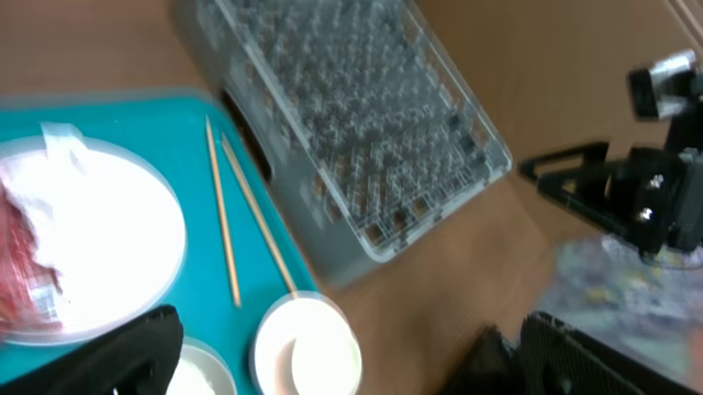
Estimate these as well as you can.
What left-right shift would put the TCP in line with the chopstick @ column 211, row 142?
184 mm left
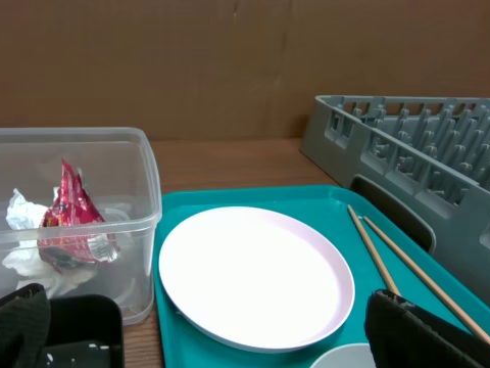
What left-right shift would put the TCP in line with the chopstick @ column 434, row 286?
231 mm right
